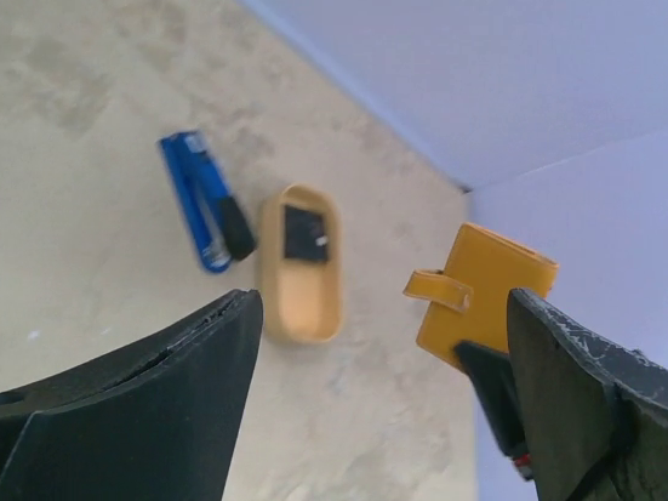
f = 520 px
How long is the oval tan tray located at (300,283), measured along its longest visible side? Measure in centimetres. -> 19.2
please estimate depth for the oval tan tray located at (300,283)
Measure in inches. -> 25.3
